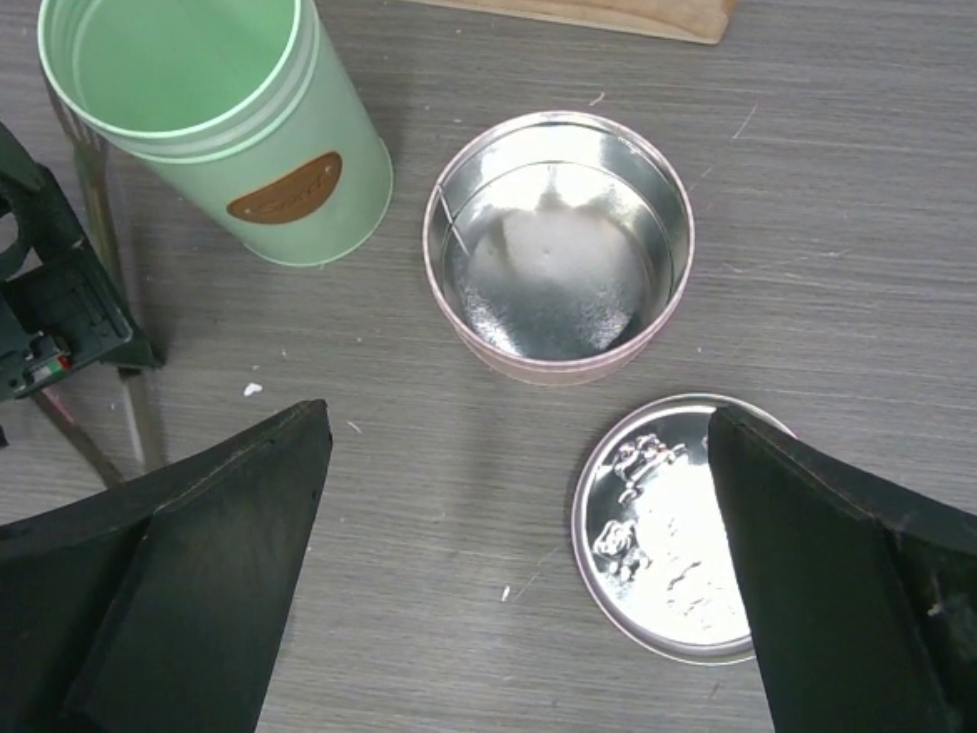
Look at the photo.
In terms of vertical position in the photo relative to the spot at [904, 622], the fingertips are further up.
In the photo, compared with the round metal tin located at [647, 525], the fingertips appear higher.
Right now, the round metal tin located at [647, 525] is 23.3 centimeters from the gripper tips.
